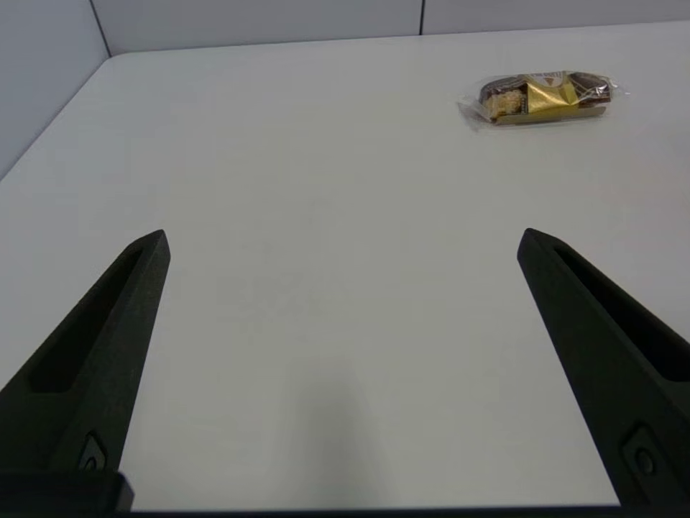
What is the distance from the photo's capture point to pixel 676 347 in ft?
0.279

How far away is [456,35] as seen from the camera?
0.582m

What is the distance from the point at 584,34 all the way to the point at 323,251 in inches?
19.01

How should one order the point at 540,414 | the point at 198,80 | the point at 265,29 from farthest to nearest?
the point at 265,29 → the point at 198,80 → the point at 540,414

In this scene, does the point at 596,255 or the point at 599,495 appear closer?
the point at 599,495

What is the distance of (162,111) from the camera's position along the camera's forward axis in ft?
1.498

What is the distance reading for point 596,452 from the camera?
211 millimetres

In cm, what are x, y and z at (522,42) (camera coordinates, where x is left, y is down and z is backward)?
(-20.8, -25.7, -56.3)

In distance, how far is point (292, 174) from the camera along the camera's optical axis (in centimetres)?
37.2

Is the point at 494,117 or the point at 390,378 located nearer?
the point at 390,378

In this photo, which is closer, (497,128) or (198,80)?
(497,128)

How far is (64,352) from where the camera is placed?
7.9 centimetres

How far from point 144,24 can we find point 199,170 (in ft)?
1.000

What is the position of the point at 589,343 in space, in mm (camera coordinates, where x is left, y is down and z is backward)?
(-48, 17, -95)

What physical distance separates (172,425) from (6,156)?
320 millimetres

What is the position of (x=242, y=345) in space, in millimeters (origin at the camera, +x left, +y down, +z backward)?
(57, 48, -254)

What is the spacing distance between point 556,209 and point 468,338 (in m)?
0.136

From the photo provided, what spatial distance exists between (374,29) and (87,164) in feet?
1.244

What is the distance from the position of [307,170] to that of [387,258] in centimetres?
11.7

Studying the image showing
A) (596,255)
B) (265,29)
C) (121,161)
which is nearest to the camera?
(596,255)

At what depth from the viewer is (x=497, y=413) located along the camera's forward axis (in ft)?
0.736

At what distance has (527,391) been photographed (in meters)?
0.232

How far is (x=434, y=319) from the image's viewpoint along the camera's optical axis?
265mm
